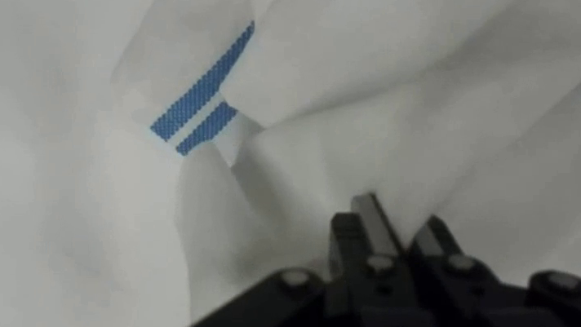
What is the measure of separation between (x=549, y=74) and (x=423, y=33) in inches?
1.58

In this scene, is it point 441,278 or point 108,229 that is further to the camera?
point 108,229

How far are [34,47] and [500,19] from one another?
0.668 feet

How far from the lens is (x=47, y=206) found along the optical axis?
0.995ft

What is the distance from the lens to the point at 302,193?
19.0 centimetres

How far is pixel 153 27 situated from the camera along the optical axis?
0.840 ft

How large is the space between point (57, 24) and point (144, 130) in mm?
61

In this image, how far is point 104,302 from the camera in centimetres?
31.7

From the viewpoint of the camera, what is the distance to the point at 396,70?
197 mm

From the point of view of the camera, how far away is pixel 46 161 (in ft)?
0.966

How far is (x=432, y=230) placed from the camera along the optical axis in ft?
0.492

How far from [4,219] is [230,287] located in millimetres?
191

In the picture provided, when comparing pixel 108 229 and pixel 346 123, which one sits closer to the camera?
pixel 346 123

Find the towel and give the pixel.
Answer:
(368, 72)

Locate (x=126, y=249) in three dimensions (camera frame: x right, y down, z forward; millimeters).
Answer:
(-84, 44, 304)

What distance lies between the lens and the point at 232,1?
0.250 m

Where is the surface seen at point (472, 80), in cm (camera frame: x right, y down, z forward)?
(5.3, -2.4, 17.8)

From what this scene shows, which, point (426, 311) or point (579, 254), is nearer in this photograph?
point (426, 311)
